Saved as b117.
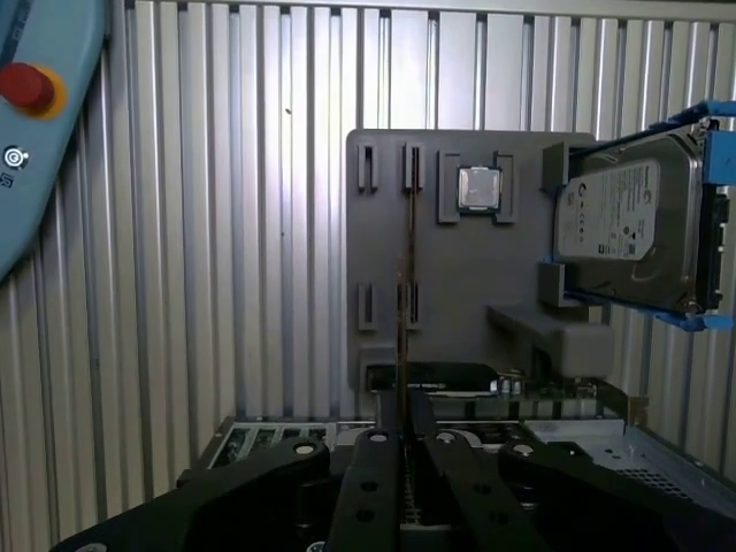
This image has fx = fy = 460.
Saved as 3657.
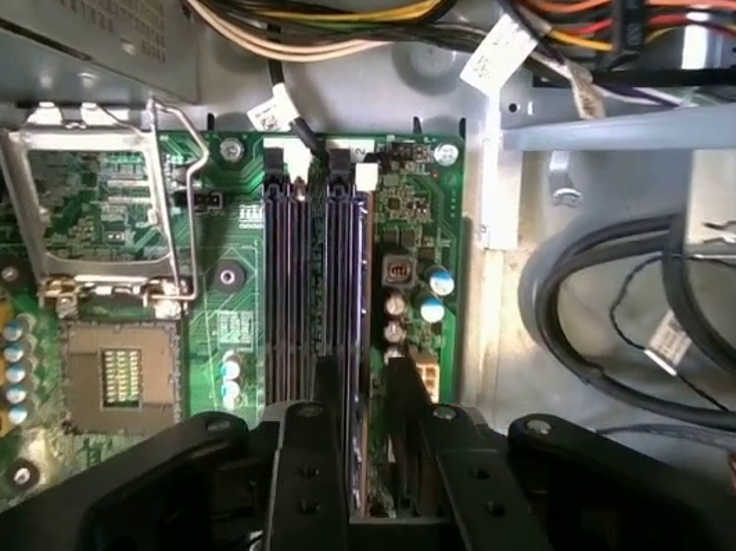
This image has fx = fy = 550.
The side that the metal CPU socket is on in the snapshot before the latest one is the right.
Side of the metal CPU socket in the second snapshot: left.
